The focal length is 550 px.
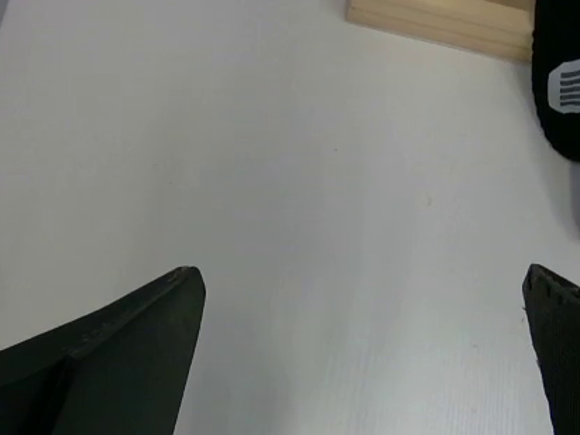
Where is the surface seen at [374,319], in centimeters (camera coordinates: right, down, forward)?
(6.4, 7.7, 41.1)

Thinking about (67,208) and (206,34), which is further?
(206,34)

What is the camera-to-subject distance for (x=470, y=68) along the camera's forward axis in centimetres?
46.2

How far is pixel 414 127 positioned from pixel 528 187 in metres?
0.108

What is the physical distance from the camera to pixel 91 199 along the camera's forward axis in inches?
16.43

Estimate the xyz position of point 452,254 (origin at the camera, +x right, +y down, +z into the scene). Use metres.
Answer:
(0.128, 0.030, 0.425)

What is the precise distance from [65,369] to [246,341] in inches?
12.60

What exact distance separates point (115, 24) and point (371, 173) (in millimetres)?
233

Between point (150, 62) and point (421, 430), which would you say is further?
point (150, 62)

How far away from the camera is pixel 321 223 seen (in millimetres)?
424

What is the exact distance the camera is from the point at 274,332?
1.327 ft

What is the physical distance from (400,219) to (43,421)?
0.368m

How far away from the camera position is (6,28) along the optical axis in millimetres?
442

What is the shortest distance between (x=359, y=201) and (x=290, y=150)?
6.7cm

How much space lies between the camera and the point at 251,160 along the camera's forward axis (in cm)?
43.1

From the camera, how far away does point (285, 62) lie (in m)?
0.451

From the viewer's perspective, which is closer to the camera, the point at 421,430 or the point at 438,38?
the point at 421,430

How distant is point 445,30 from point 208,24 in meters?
0.194

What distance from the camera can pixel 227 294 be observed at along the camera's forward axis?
40.8 cm

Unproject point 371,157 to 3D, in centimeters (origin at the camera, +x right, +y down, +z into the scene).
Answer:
(6.6, -4.8, 43.8)

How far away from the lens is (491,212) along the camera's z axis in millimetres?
435
